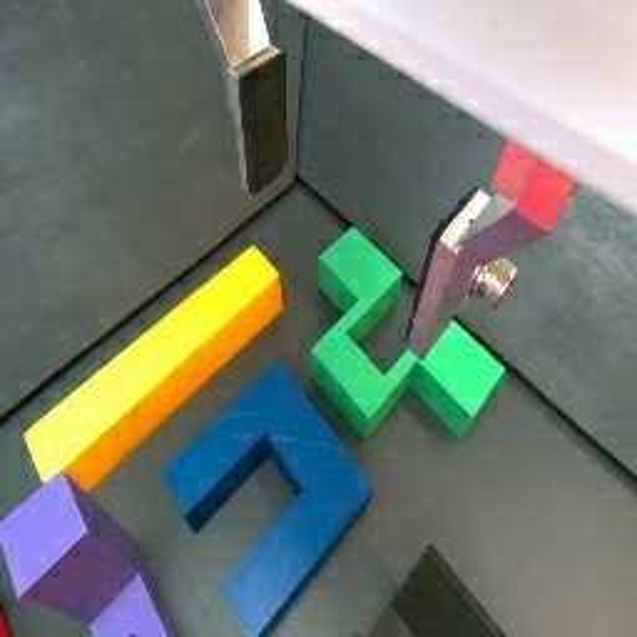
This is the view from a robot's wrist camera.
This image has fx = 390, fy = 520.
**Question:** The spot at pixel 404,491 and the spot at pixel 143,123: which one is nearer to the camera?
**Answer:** The spot at pixel 404,491 is in front.

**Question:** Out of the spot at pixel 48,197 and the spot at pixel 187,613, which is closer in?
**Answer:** The spot at pixel 187,613, by the look of it.

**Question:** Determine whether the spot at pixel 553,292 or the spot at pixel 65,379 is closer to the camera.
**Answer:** The spot at pixel 553,292.

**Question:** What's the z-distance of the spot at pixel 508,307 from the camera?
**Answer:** 30.8 centimeters, roughly.

